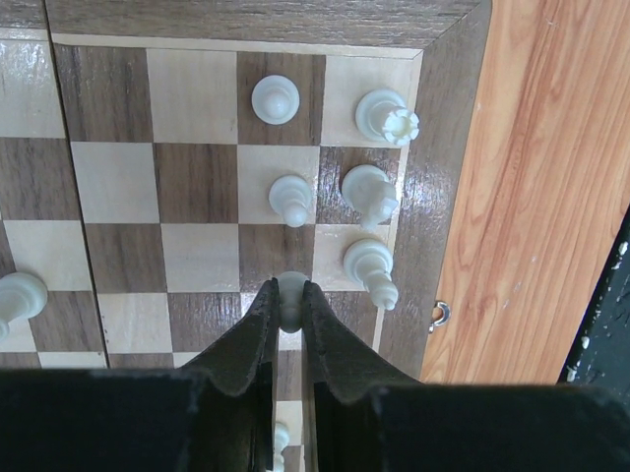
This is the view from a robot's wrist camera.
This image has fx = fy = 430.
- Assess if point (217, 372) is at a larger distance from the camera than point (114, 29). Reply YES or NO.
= NO
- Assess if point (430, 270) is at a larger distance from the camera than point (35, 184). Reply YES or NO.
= YES
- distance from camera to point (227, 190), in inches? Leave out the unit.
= 6.2
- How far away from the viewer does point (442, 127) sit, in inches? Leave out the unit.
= 6.2
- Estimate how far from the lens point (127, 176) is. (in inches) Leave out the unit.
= 5.9
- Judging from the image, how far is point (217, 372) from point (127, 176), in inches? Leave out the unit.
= 4.1
